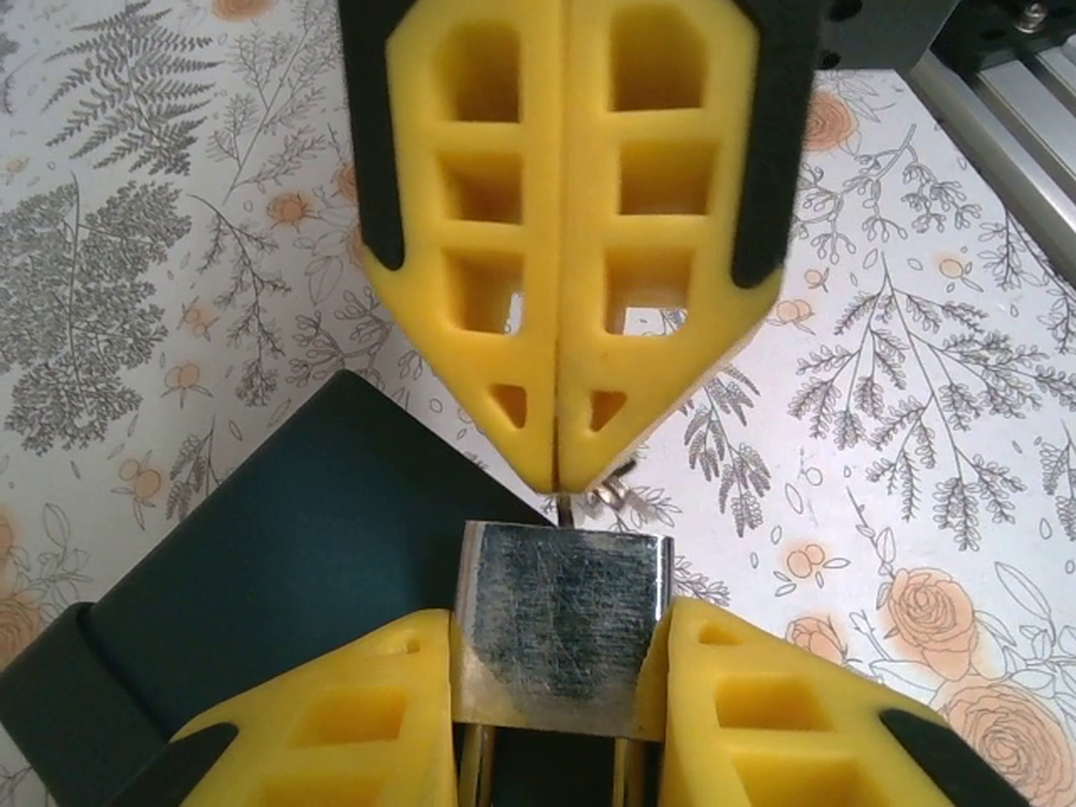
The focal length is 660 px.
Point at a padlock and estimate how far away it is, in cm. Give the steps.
Position in the image: (564, 606)
Endpoints: (553, 730), (569, 528)
Apparent size = sqrt((569 - 553)^2 + (730 - 528)^2) = 203 px
Physical size: about 2.5 cm
Distance from the camera = focal length * physical size / apparent size = 660 * 2.5 / 203 = 8.1 cm
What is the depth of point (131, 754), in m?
0.091
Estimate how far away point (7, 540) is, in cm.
25.0
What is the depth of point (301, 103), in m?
0.342
